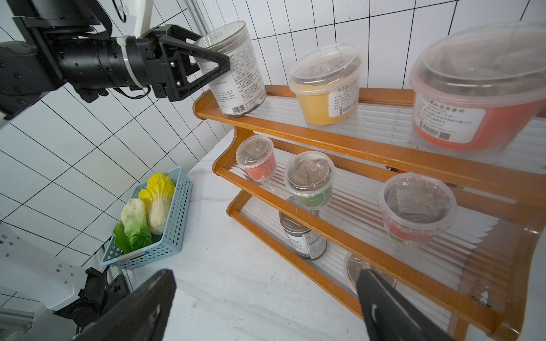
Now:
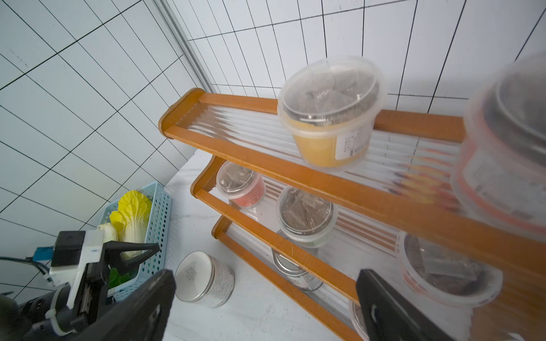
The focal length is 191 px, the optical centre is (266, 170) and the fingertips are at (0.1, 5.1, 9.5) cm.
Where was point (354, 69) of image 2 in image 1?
[343, 52]
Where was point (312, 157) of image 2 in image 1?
[312, 116]
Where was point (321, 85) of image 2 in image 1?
[320, 62]
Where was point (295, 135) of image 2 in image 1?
[299, 96]
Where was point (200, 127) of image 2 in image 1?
[227, 108]
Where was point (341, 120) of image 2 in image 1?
[330, 81]
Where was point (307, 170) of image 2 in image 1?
[308, 130]
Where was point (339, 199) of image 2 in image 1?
[330, 144]
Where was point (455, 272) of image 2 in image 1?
[422, 211]
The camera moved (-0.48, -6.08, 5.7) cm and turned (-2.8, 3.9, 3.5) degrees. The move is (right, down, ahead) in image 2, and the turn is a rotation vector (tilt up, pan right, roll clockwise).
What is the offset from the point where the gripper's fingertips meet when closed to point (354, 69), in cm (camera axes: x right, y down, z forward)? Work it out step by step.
Match in image 1: (343, 52)
Lens distortion: small, but non-square pixels can throw off triangulation
Depth by eye ≈ 14.1 cm
Right of the camera ≈ 6.5 cm
Down from the camera ≈ -7.0 cm
From the fingertips = (right, down, depth) - fingertips = (6.5, -7.0, 14.1) - (0.1, 5.1, 9.5) = (6.4, -12.1, 4.6) cm
Would the fingertips close on that exact spot? no
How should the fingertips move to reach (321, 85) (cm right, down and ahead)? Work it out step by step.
Match in image 1: (320, 62)
Lens distortion: small, but non-square pixels can throw off triangulation
Depth by eye ≈ 14.4 cm
Right of the camera ≈ 4.2 cm
Down from the camera ≈ -6.0 cm
From the fingertips = (right, down, depth) - fingertips = (4.2, -6.0, 14.4) - (0.1, 5.1, 9.5) = (4.1, -11.1, 4.9) cm
Would the fingertips close on that exact spot? no
